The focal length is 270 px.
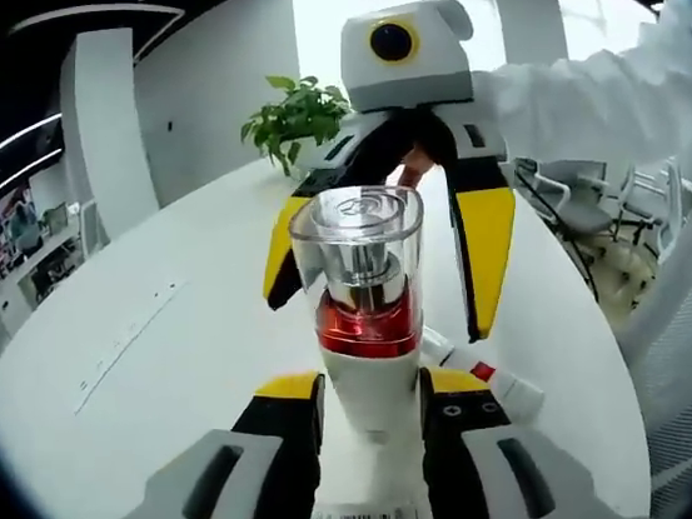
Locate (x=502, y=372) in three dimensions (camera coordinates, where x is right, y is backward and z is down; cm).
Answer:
(11.3, -15.7, 8.5)

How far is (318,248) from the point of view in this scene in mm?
73

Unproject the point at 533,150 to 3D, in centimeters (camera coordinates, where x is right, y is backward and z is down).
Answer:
(15.6, -16.6, -9.0)

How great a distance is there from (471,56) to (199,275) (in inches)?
95.19

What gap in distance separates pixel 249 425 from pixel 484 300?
84 mm

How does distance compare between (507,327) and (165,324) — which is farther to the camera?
(165,324)

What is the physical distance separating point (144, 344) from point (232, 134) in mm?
2720

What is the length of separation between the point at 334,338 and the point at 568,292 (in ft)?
1.010

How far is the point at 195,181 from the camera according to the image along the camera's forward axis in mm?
2770

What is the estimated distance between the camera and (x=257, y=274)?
36.6cm

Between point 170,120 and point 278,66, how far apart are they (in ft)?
5.212

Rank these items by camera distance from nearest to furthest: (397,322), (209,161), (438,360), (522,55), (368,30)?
(397,322) → (368,30) → (438,360) → (522,55) → (209,161)

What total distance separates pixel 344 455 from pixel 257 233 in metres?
0.426

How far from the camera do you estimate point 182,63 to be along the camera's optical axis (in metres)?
1.986

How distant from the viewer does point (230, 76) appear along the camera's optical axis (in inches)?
80.30

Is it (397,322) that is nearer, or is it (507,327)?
(397,322)

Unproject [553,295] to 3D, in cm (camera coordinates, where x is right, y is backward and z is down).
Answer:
(24.1, -23.7, 4.6)

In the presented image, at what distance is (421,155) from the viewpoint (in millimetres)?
166

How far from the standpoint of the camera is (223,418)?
0.592 ft

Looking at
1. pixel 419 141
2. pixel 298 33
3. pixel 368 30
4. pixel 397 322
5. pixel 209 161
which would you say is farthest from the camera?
pixel 209 161

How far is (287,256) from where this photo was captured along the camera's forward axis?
0.107 m

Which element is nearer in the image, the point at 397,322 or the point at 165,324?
the point at 397,322

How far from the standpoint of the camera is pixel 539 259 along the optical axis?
297 millimetres
